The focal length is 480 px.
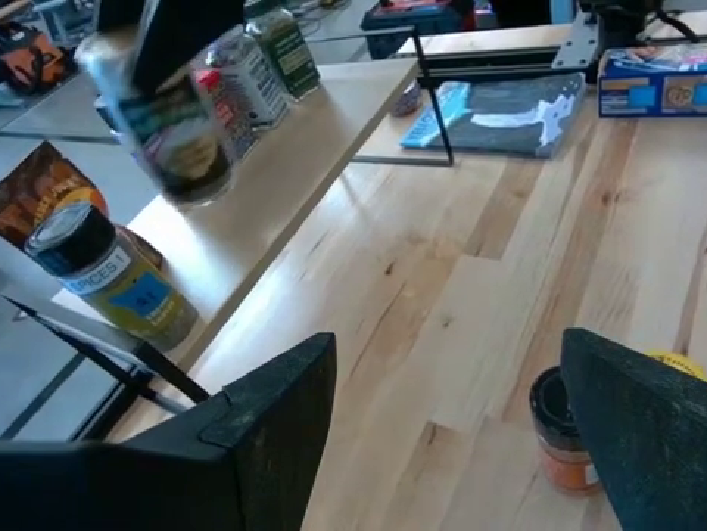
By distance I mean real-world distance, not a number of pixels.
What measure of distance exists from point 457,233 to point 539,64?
32.5 centimetres

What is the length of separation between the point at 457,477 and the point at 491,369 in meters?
0.094

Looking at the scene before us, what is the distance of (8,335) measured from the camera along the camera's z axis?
2306 mm

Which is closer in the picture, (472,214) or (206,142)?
(206,142)

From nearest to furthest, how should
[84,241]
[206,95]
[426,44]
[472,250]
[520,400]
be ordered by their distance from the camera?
[84,241] < [206,95] < [520,400] < [472,250] < [426,44]

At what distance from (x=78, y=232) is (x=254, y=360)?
263 millimetres

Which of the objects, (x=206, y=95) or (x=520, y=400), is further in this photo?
(x=520, y=400)

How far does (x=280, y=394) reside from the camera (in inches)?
3.03

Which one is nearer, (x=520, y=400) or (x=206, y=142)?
(x=206, y=142)

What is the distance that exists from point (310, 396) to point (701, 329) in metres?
0.388

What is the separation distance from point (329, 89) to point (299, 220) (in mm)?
208

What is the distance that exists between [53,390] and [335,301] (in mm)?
1808

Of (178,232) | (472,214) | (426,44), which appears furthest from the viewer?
(426,44)

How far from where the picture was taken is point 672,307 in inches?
14.68

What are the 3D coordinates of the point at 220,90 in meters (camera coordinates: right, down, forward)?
(-0.125, -0.165, 0.465)

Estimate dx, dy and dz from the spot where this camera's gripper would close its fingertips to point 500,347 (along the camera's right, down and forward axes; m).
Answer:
(0.109, 0.052, 0.303)

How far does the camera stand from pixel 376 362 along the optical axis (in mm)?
452

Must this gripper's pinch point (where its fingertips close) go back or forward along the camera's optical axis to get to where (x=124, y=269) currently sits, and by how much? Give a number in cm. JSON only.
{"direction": "forward", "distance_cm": 19.3}

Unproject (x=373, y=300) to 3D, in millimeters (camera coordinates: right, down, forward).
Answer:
(22, 37, 505)

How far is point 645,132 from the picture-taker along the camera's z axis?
0.519 meters

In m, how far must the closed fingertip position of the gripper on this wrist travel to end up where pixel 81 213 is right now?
0.259

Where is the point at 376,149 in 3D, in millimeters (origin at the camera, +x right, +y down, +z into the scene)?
(35, -168, 696)

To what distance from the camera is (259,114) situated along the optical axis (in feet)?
1.648

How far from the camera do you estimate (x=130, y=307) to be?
0.311 meters

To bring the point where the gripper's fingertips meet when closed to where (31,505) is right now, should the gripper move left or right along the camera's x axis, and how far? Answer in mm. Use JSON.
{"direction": "left", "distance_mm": 46}

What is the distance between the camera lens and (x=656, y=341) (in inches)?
14.18

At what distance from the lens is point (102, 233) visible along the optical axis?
29.1 centimetres
